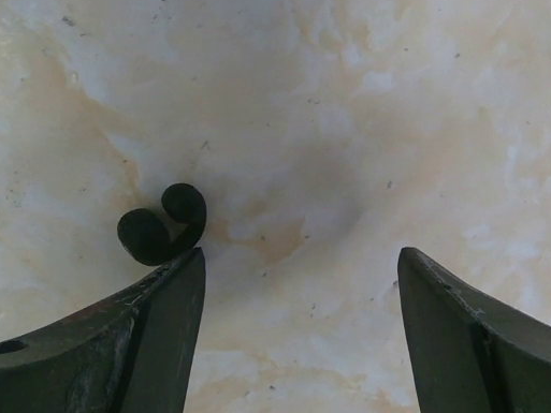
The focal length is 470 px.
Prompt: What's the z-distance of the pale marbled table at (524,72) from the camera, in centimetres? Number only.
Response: 18.0

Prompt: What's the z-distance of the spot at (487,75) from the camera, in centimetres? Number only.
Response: 17.4

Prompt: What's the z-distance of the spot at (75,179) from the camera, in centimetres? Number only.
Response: 13.6

